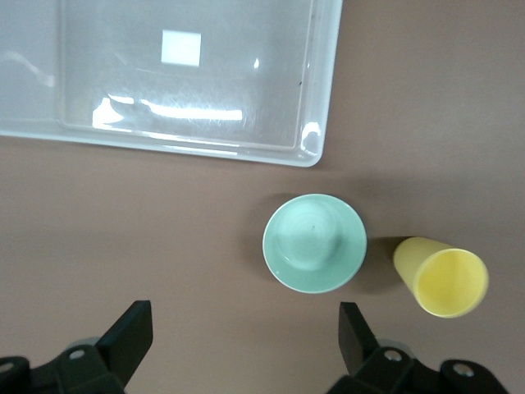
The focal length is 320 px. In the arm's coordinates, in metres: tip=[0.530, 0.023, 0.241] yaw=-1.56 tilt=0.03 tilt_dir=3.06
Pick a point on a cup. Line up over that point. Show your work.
Cup: pixel (445, 277)
Going straight down, the gripper lands at: (257, 226)
Error right in the image ≈ 0.216 m
Error up in the image ≈ -0.055 m
Image right, in the arm's axes = (cos(yaw), sin(yaw)) = (cos(-1.56), sin(-1.56)) = (0.011, -1.000)
Image up, in the arm's axes = (-sin(yaw), cos(yaw)) = (1.000, 0.011)
Move = error right × image right + error up × image up = 0.216 × (0.011, -1.000) + (-0.055) × (1.000, 0.011) = (-0.053, -0.217) m
Target = tip + move = (0.530, 0.023) + (-0.053, -0.217) = (0.477, -0.194) m
Length of the move = √((-0.053)² + (-0.217)²) = 0.223 m
Lined up already (within 0.02 m)? 0.223 ≥ 0.02, so no
